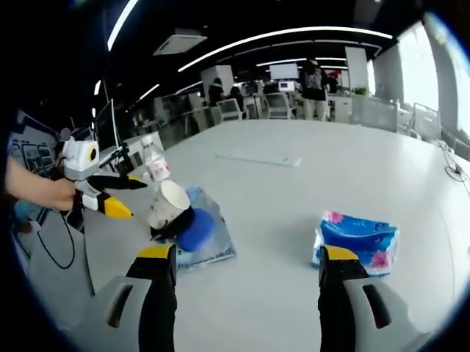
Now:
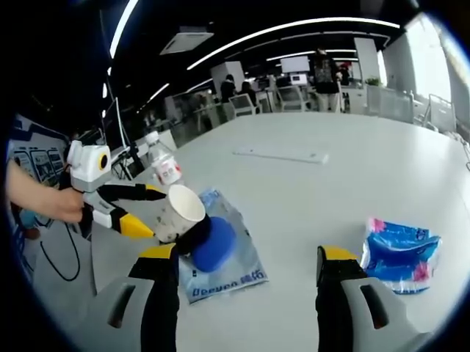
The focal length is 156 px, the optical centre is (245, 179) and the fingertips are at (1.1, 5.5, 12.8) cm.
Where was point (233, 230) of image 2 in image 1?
[212, 219]
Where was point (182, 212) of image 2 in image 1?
[172, 202]
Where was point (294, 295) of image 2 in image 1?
[260, 268]
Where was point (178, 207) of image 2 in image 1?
[168, 198]
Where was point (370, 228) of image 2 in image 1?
[326, 218]
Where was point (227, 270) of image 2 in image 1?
[206, 249]
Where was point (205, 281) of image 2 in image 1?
[188, 258]
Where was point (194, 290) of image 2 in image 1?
[179, 264]
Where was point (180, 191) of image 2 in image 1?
[170, 185]
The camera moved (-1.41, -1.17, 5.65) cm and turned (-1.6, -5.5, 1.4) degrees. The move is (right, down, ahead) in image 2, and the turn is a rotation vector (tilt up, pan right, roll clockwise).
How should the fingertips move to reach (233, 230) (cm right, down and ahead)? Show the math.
Match in image 1: (212, 219)
Lens distortion: small
Without the rotation = (212, 219) rotated by (1.6, 5.5, -1.4) degrees = (228, 214)
Parallax in y = 214 - 230 = -16 px
Pixels from centre = 214 - 179 = 35 px
Depth = (focal length · move down - pixels from centre · move ahead) / parallax = (156 · (-1.17) - 35 · 5.65) / (-16) = (-182.52 - 197.75) / (-16) = -380.27 / (-16) = 23.8 cm
Right of the camera ≈ -1.8 cm
Down from the camera ≈ 8.2 cm
From the fingertips = (right, down, depth) - fingertips = (-1.8, 8.2, 23.8) - (1.1, 5.5, 12.8) = (-2.9, 2.7, 11.0) cm
Is that point where the fingertips would close? no
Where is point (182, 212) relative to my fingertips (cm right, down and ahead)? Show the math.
Match in image 1: (172, 202)
Lens distortion: small
Without the rotation = (172, 202) rotated by (1.6, 5.5, -1.4) degrees = (190, 198)
Parallax in y = 198 - 212 = -14 px
Pixels from centre = 198 - 179 = 19 px
Depth = (focal length · move down - pixels from centre · move ahead) / parallax = (156 · (-1.17) - 19 · 5.65) / (-14) = (-182.52 - 107.35) / (-14) = -289.87 / (-14) = 20.7 cm
Right of the camera ≈ -9.0 cm
Down from the camera ≈ 4.8 cm
From the fingertips = (right, down, depth) - fingertips = (-9.0, 4.8, 20.7) - (1.1, 5.5, 12.8) = (-10.1, -0.7, 7.9) cm
Is that point where the fingertips would close? no
